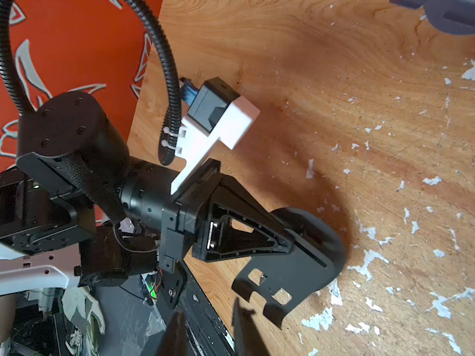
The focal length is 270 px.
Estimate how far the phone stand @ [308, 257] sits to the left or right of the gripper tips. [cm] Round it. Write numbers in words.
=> Right: eight centimetres
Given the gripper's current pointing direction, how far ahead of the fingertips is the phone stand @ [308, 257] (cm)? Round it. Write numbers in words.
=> Twelve centimetres
